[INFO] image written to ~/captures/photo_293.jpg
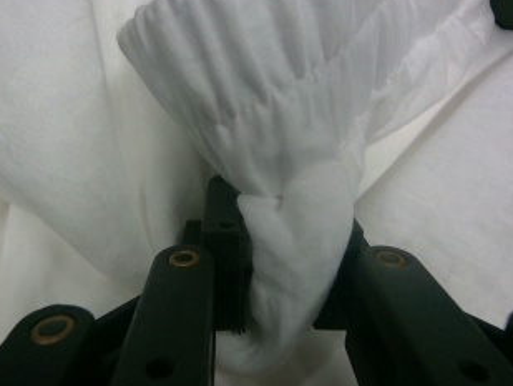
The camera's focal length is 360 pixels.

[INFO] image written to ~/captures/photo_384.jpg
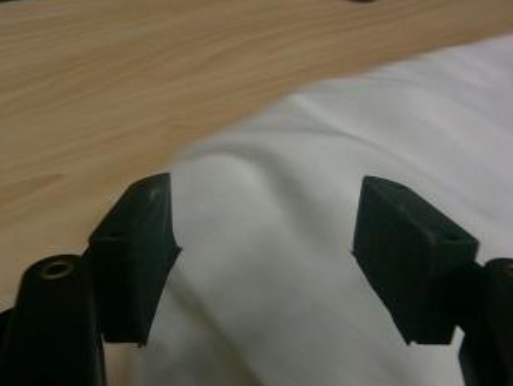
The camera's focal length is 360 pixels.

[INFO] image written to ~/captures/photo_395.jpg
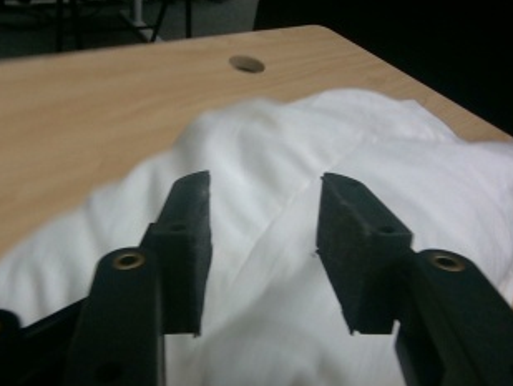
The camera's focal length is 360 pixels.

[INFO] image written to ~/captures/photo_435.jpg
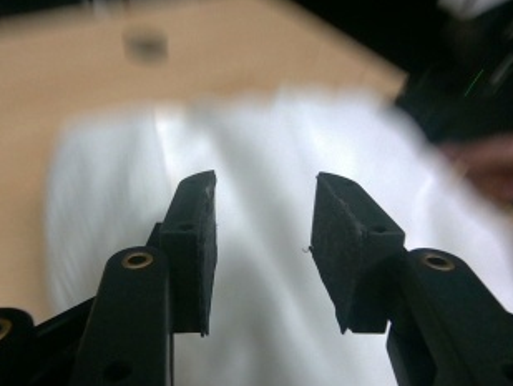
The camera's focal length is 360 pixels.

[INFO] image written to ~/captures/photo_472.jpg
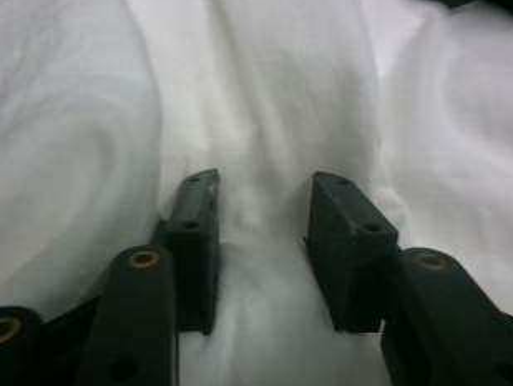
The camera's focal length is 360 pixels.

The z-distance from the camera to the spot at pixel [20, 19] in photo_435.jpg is 1352 millimeters.
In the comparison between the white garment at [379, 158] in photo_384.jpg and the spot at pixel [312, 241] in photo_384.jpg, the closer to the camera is the spot at pixel [312, 241] in photo_384.jpg.
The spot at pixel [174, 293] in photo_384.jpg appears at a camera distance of 175 millimeters.
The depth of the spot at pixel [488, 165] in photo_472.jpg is 128 millimeters.
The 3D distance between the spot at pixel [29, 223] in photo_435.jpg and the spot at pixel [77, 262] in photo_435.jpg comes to 47 millimeters.
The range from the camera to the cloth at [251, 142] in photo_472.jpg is 121 millimeters.
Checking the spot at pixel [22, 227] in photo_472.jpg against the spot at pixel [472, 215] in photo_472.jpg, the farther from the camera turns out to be the spot at pixel [472, 215] in photo_472.jpg.
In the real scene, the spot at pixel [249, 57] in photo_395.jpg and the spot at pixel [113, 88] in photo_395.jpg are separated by 206 millimeters, point to point.
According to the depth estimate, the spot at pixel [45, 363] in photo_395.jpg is 57 millimeters from the camera.
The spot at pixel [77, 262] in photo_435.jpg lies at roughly 218 millimeters from the camera.
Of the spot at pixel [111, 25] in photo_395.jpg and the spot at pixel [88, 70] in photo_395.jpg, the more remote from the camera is the spot at pixel [111, 25] in photo_395.jpg.
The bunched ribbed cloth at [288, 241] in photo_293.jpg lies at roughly 80 millimeters from the camera.
